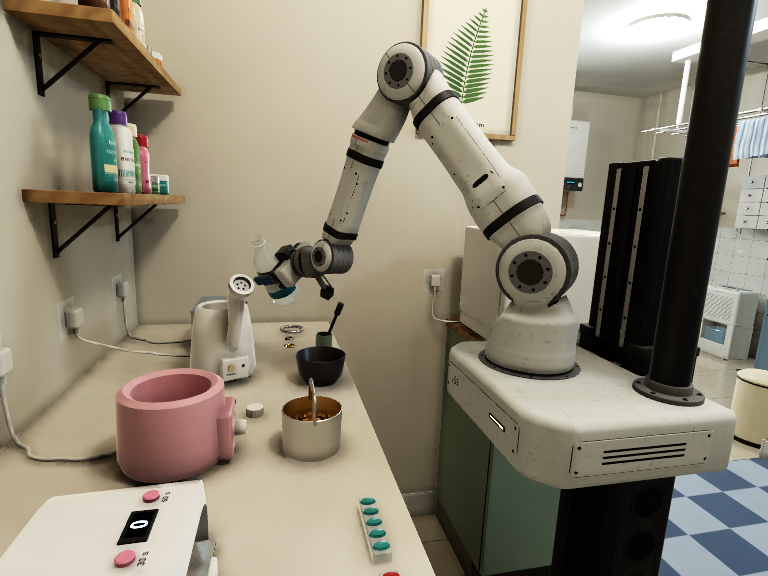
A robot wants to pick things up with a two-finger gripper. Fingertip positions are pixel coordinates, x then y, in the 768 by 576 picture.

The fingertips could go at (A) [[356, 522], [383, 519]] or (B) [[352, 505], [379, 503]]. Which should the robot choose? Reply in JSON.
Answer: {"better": "A", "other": "off_balance"}

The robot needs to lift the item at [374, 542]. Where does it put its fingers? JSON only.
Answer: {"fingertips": [[355, 533], [390, 528]]}

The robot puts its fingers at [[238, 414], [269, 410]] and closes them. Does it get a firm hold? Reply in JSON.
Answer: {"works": true}

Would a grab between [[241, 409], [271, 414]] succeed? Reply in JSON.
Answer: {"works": true}

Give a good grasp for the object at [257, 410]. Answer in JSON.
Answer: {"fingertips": [[233, 417], [273, 409]]}

